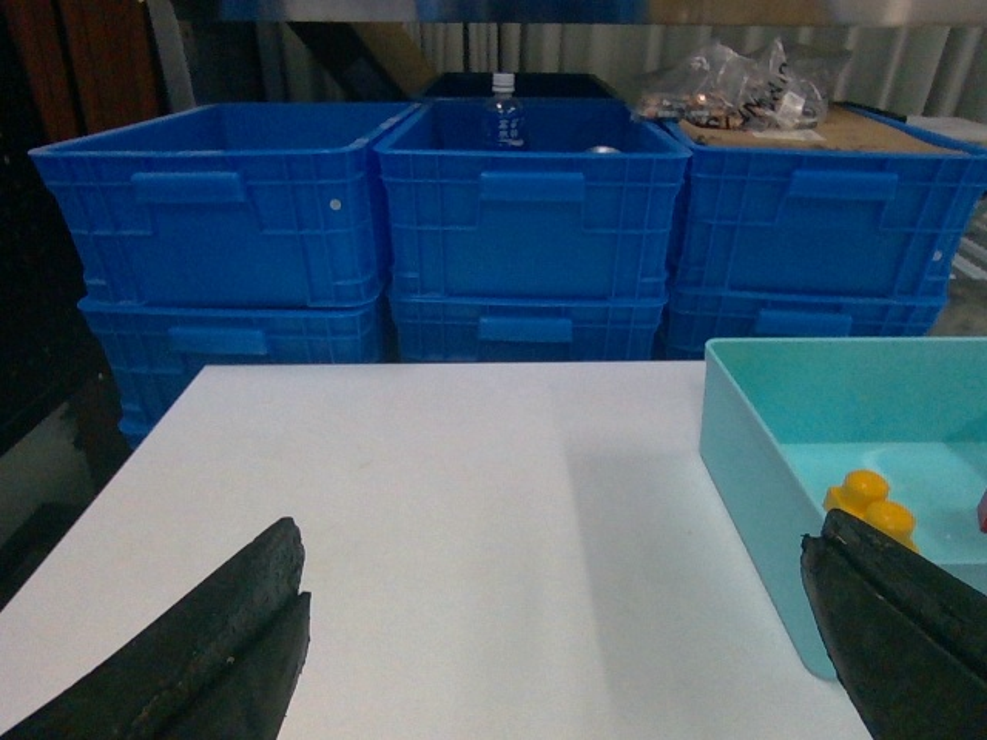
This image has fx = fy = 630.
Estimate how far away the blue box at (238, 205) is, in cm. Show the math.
Real size ≈ 31.0 cm
Edges: (59, 205), (384, 205)
Size in the image = 384 - 59 = 325 px
Depth = focal length * real size / size in the image = 630 * 31.0 / 325 = 60.1 cm
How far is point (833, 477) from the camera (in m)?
0.493
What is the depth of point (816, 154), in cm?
62.5
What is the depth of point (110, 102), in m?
0.858
